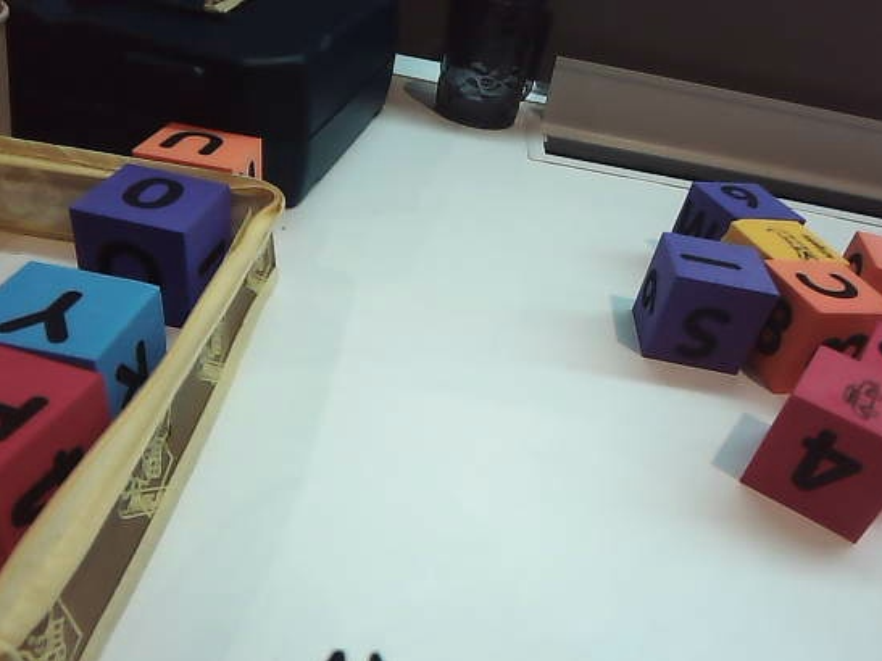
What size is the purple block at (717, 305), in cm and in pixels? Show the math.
Real size ≈ 6.5 cm
Opposite edges: (641, 291), (767, 315)
Size in the image = √((767 − 641)² + (315 − 291)²) = 128 px
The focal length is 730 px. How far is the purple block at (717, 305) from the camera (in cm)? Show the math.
Distance = focal length × real size / size in the image = 730 × 6.5 / 128 = 37.1 cm
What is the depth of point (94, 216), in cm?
30.8
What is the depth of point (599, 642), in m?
0.244
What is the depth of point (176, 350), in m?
0.253
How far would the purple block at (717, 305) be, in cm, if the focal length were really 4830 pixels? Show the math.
Distance = focal length × real size / size in the image = 4830 × 6.5 / 128 = 245.3 cm
